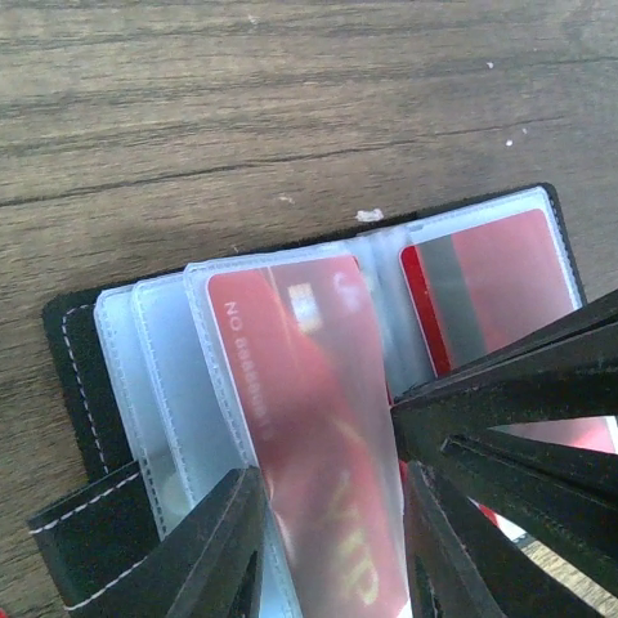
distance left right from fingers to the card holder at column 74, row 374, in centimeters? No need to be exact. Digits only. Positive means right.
-6
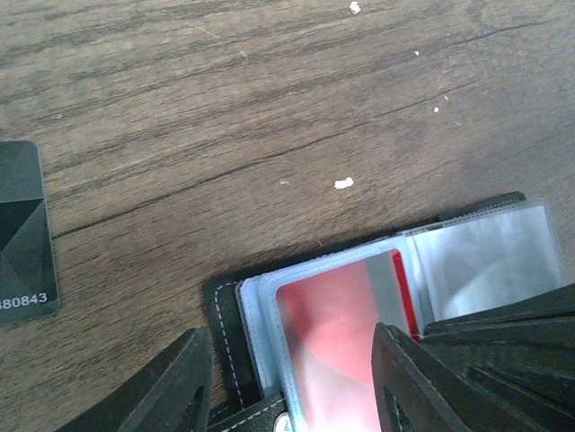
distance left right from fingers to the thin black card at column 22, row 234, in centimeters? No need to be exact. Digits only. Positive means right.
-8
